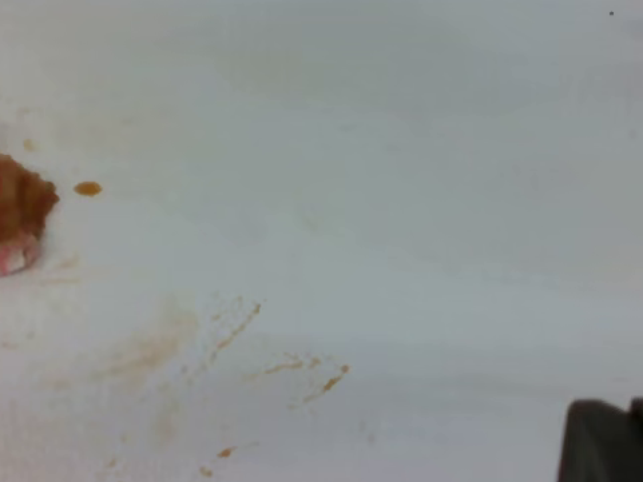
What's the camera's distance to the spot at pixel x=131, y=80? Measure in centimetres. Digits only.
47.0
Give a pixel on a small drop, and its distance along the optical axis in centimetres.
x=86, y=187, 39.2 cm
